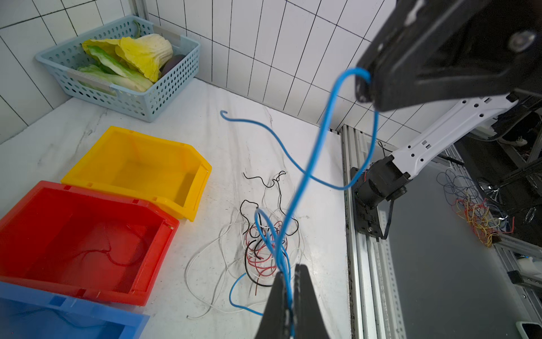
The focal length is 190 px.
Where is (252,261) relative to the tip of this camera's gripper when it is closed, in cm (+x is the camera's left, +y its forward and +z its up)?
(5.3, 26.6, -11.1)

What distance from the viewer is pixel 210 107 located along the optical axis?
0.546m

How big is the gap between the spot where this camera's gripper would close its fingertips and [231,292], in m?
0.283

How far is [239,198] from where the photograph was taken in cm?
42.3

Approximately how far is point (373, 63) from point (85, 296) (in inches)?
13.13

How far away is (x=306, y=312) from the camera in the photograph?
66 mm

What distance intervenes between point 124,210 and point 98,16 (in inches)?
18.91

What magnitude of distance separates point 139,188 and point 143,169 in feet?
0.130

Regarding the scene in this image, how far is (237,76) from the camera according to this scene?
0.645 metres

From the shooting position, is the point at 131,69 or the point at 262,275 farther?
the point at 131,69

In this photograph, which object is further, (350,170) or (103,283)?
(350,170)

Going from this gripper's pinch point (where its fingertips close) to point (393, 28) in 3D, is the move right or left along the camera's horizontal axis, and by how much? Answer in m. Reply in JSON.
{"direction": "right", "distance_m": 0.040}

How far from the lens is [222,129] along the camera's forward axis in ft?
1.693

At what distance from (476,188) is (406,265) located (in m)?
0.549

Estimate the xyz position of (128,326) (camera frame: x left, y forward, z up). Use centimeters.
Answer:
(18.1, 22.6, -17.3)

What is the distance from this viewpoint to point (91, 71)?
412mm

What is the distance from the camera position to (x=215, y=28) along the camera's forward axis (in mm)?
556

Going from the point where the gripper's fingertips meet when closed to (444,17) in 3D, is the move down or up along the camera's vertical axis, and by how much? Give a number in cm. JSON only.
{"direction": "up", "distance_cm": 9.4}

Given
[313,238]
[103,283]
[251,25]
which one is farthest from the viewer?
[251,25]

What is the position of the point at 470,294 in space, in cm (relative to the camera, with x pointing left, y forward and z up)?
(-47.3, 47.5, -29.1)

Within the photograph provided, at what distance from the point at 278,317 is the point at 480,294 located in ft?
2.321

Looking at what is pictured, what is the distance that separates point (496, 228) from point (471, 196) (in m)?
0.119

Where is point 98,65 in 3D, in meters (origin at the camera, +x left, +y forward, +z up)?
(0.439, 0.458, 0.235)

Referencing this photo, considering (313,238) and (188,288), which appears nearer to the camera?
(188,288)

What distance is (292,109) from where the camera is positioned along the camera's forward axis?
698 millimetres

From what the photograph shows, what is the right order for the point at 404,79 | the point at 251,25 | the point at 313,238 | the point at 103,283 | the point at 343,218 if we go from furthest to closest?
1. the point at 251,25
2. the point at 343,218
3. the point at 313,238
4. the point at 103,283
5. the point at 404,79

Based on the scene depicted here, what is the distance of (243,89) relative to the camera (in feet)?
2.212
